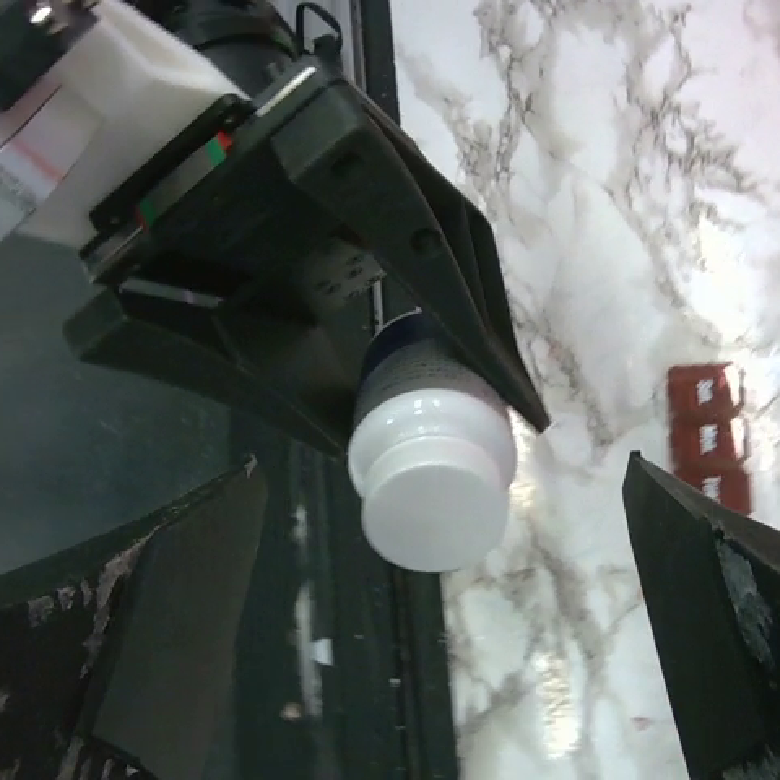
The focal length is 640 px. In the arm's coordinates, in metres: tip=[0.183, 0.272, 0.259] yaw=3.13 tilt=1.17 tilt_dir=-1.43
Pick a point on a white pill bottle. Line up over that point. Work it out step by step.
White pill bottle: at (434, 459)
Where the gripper would land: (467, 486)
Offset right in the image ~ -0.007 m
Offset up in the image ~ 0.007 m
Image right, in the arm's axes = (cos(yaw), sin(yaw)) = (cos(3.13), sin(3.13)) = (-1.000, 0.012)
Image up, in the arm's axes = (-sin(yaw), cos(yaw)) = (-0.012, -1.000)
Move = offset right * image right + offset up * image up = -0.007 * (-1.000, 0.012) + 0.007 * (-0.012, -1.000) = (0.007, -0.007) m
Goal = tip + move = (0.183, 0.272) + (0.007, -0.007) = (0.190, 0.265) m
Distance to move = sqrt(0.007**2 + (-0.007)**2) = 0.010 m
Lined up to begin with (within 0.02 m)? 0.010 < 0.02, so yes
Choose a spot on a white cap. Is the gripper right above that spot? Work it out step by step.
White cap: at (434, 491)
Where the gripper would land: (467, 486)
Offset right in the image ~ -0.009 m
Offset up in the image ~ -0.001 m
Image right, in the arm's axes = (cos(yaw), sin(yaw)) = (cos(3.13), sin(3.13)) = (-1.000, 0.012)
Image up, in the arm's axes = (-sin(yaw), cos(yaw)) = (-0.012, -1.000)
Move = offset right * image right + offset up * image up = -0.009 * (-1.000, 0.012) + (-0.001) * (-0.012, -1.000) = (0.009, 0.001) m
Goal = tip + move = (0.183, 0.272) + (0.009, 0.001) = (0.192, 0.273) m
Distance to move = sqrt(0.009**2 + 0.001**2) = 0.009 m
Lined up (within 0.02 m)? 0.009 < 0.02, so yes
